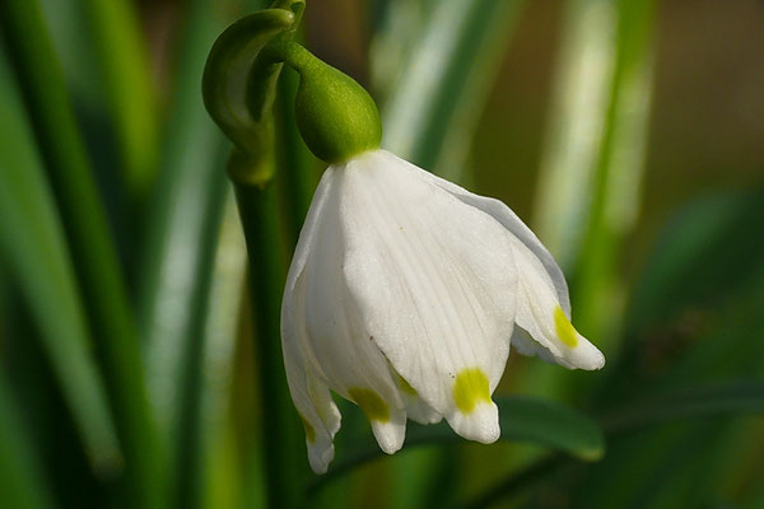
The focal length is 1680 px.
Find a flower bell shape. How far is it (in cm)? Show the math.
Pixel: (411, 294)
Opposite edges: (301, 73), (488, 439)
Size in pixels = sqrt((488 - 301)^2 + (439 - 73)^2) = 411 px
Physical size: about 3.1 cm
Distance from the camera = focal length * physical size / size in pixels = 1680 * 3.1 / 411 = 12.7 cm
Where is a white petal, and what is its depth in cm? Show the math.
Pixel: (344, 325)
Opposite edges: (326, 172), (387, 452)
Size in pixels = sqrt((387 - 326)^2 + (452 - 172)^2) = 287 px
Physical size: about 2.1 cm
Distance from the camera = focal length * physical size / size in pixels = 1680 * 2.1 / 287 = 12.3 cm
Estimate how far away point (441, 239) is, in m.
0.125
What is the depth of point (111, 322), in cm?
16.9
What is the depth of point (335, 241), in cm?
12.5
